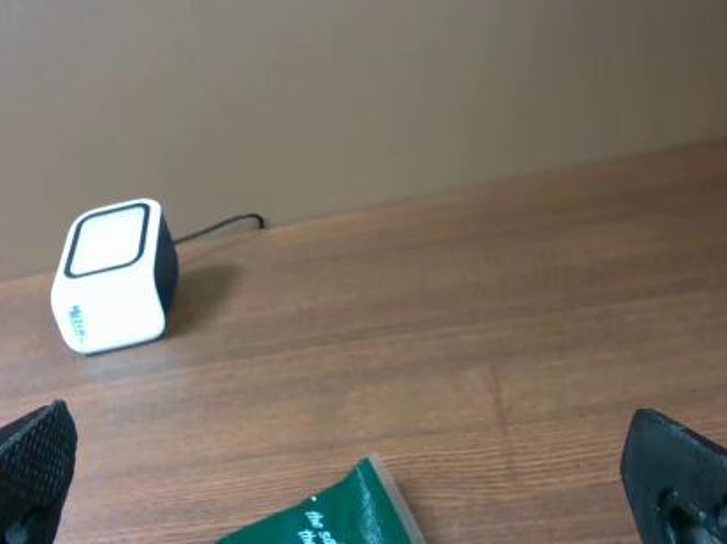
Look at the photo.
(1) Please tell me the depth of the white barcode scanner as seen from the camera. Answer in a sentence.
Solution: The camera is 0.472 meters from the white barcode scanner.
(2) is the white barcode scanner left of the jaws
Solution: Yes.
